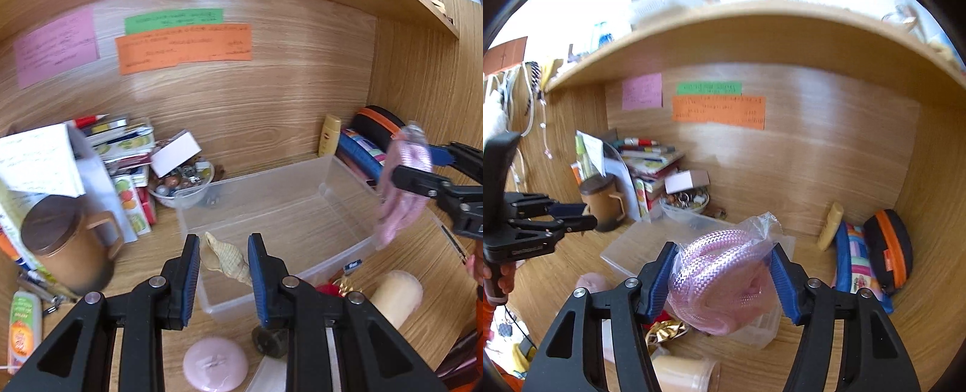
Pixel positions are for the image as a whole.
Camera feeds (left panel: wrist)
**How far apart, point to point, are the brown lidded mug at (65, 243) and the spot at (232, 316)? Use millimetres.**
196

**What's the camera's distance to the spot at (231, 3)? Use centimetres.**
23.1

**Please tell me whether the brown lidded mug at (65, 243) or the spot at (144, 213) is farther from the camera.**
spot at (144, 213)

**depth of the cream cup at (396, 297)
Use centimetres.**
17.4

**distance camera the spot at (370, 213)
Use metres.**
0.274

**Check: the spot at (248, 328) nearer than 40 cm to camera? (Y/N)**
Y

